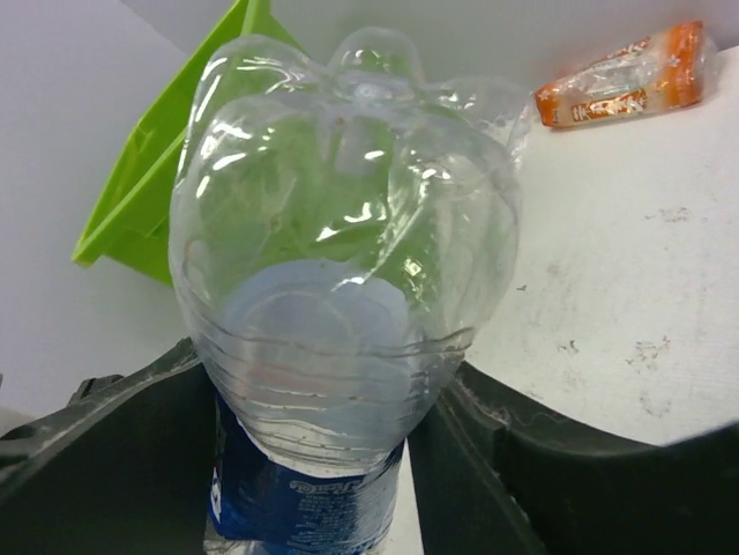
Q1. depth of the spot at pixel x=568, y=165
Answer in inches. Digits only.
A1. 24.7

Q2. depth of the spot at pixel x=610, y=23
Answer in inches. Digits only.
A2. 22.9

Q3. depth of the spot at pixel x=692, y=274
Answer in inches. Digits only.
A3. 18.3

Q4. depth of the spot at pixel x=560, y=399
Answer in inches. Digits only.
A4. 19.1

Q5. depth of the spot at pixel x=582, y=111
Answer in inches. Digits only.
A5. 24.5

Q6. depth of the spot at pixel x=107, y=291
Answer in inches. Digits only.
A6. 28.2

